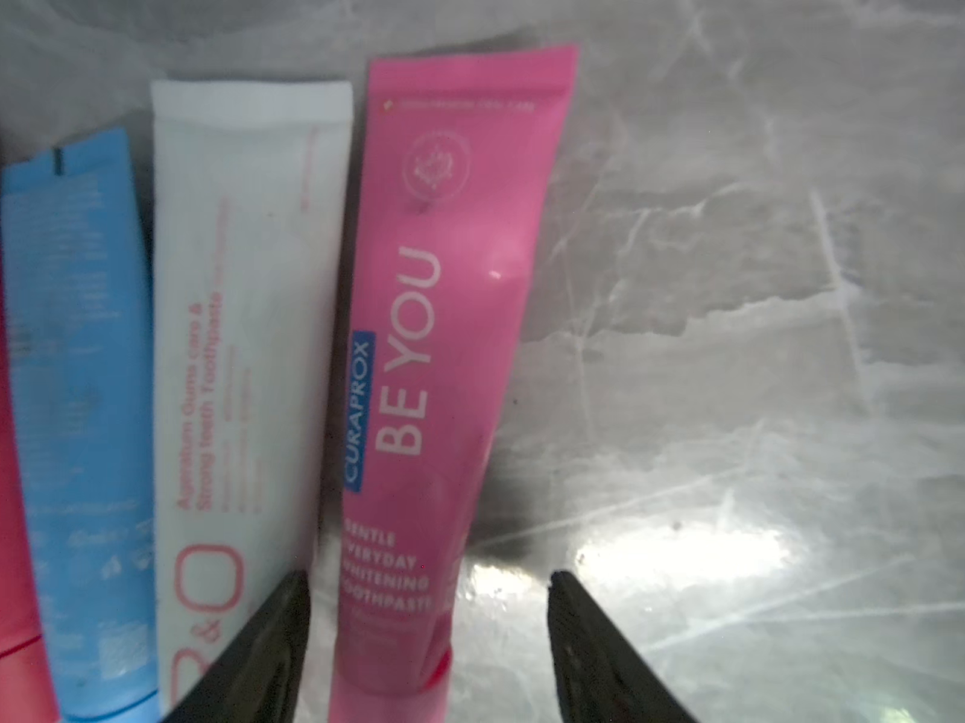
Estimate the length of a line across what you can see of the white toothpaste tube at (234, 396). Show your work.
Real size ≈ 3.8 cm
Opposite edges: (154, 397), (326, 396)
Size in pixels = sqrt((326 - 154)^2 + (397 - 396)^2) = 172 px
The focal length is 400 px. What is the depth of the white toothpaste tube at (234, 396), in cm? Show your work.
Depth = focal length * real size / size in pixels = 400 * 3.8 / 172 = 8.8 cm
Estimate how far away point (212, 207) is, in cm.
8.8
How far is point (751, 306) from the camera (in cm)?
9.2
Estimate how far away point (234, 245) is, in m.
0.09
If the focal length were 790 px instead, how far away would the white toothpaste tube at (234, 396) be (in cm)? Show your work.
Depth = focal length * real size / size in pixels = 790 * 3.8 / 172 = 17.5 cm
